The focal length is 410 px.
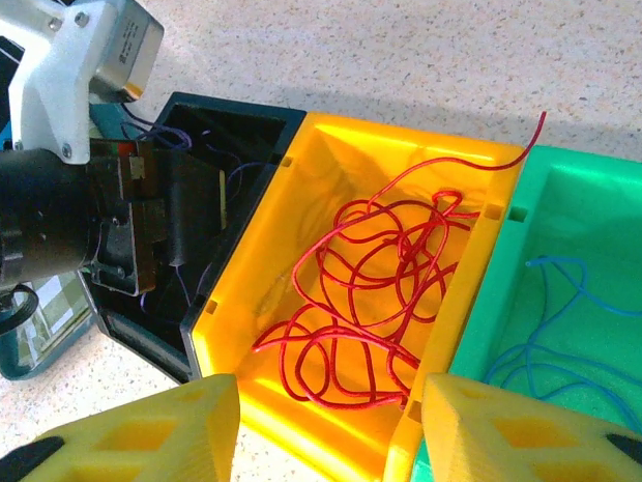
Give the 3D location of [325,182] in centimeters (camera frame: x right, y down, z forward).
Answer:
(0.3, -3.6, 25.5)

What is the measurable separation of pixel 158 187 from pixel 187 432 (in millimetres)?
148

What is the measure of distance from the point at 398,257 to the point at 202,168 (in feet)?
0.430

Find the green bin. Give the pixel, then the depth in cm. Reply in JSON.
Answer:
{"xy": [571, 220], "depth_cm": 19.7}

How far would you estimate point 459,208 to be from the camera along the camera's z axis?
236 mm

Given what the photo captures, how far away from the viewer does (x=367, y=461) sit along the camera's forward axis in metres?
0.190

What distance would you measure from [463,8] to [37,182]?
32.3 cm

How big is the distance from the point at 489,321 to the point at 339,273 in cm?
12.7

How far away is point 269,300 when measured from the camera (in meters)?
0.239

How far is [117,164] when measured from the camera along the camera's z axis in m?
0.168

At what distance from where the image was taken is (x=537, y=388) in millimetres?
206

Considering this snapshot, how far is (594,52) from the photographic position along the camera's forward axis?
10.48 inches

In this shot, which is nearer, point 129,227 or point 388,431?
point 129,227

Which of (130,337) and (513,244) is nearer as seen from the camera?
(513,244)

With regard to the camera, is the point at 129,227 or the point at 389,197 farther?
the point at 389,197

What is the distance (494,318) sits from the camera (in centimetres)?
15.7

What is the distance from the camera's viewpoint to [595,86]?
25.8 cm

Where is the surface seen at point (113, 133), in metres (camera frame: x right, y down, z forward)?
(-0.221, -0.115, 0.431)
